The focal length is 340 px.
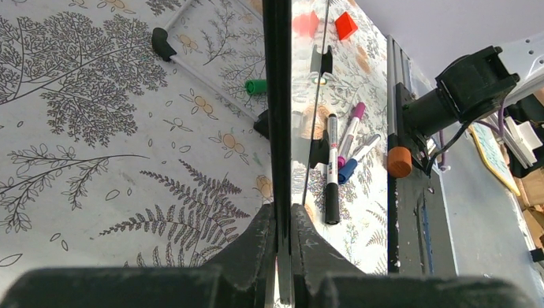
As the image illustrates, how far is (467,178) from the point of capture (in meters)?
0.65

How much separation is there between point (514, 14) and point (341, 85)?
0.53 meters

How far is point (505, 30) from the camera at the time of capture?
725 mm

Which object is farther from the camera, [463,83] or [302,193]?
[463,83]

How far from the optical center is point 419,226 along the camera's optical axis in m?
0.40

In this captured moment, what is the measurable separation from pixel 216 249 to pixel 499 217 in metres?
0.69

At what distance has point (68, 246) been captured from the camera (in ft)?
0.51

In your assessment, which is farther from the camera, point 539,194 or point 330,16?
point 539,194

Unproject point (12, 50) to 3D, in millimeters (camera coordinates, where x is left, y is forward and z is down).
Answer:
(136, 185, -54)

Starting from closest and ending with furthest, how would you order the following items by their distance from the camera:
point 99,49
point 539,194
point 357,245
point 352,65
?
point 99,49, point 357,245, point 352,65, point 539,194

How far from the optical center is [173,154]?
219 millimetres

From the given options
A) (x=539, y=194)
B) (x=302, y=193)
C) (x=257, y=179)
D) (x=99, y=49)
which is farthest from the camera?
(x=539, y=194)

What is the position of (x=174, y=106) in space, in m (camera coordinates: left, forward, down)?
(0.067, 0.239, -0.033)

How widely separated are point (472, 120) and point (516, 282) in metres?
0.31

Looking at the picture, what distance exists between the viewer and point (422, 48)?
2.574 ft

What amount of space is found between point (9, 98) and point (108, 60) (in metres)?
0.07

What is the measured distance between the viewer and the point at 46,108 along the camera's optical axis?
0.18 m

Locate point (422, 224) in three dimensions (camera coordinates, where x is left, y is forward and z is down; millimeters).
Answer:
(-189, 411, 89)

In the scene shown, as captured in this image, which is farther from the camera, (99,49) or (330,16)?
(330,16)

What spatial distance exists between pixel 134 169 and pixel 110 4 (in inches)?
5.14

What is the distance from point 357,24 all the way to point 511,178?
65.6 cm

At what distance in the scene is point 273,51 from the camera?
0.08 m

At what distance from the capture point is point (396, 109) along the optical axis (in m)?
0.55
